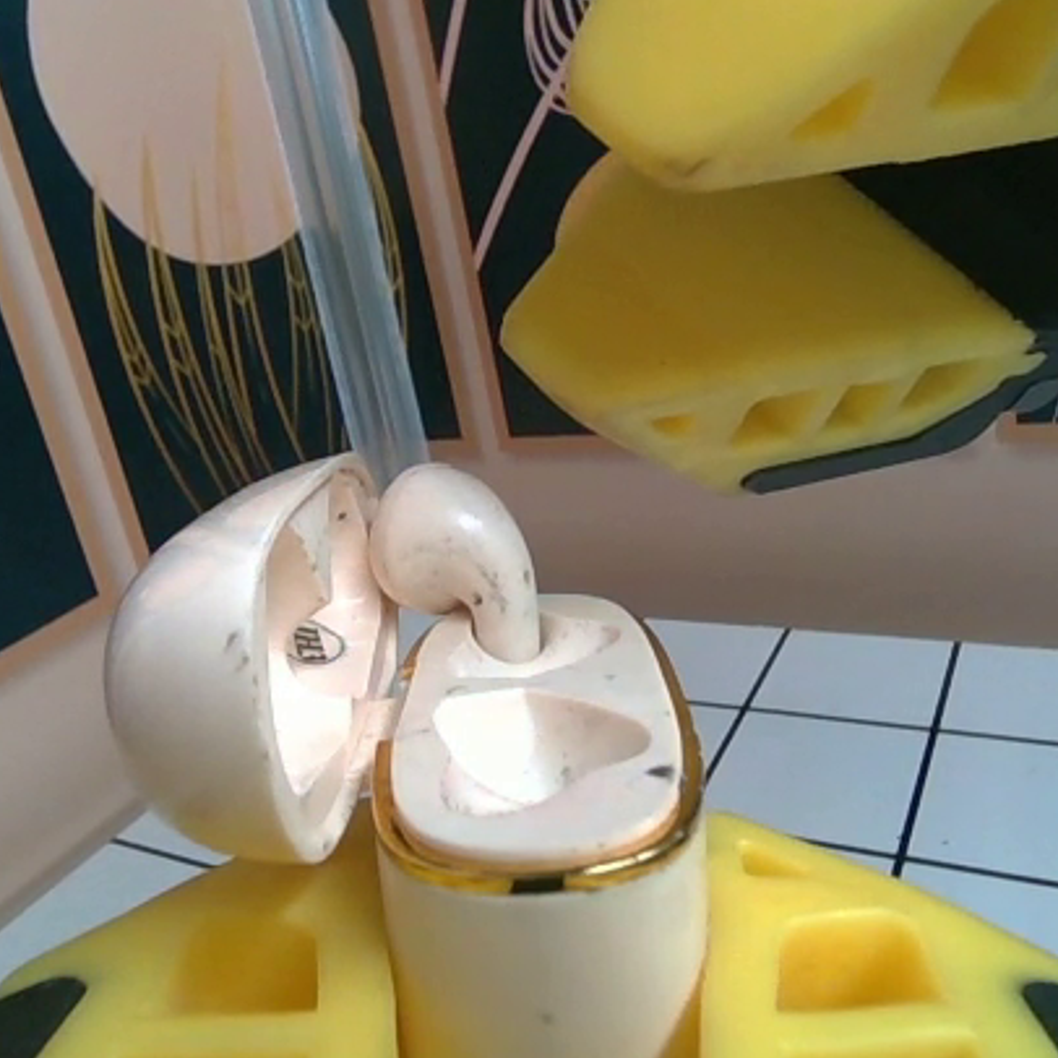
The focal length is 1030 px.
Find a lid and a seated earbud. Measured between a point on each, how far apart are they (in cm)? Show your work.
Lid: at (254, 634), depth ≈ 7.4 cm
Seated earbud: at (446, 548), depth ≈ 8.9 cm
Offset in the image plane ≈ 1.4 cm
Depth offset = 8.9 - 7.4 = 1.5 cm
Total distance = sqrt(offset in the image plane^2 + depth offset^2) = sqrt(1.4^2 + 1.5^2) = 2.1 cm
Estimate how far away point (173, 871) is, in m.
0.531
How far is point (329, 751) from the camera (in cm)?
8.0
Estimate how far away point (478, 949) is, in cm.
6.4
